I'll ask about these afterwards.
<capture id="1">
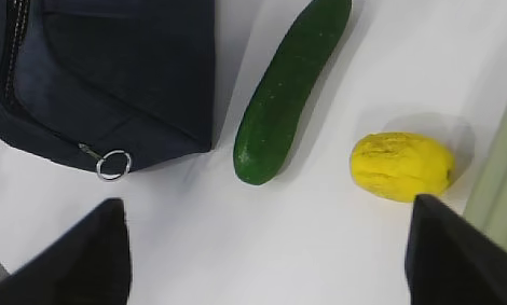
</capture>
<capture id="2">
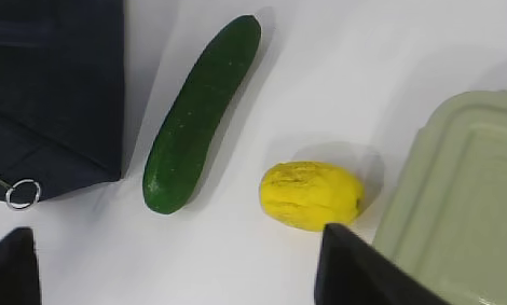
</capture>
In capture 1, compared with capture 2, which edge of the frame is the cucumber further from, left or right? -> left
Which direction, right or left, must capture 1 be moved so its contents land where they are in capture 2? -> left
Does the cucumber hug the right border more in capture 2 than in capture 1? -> no
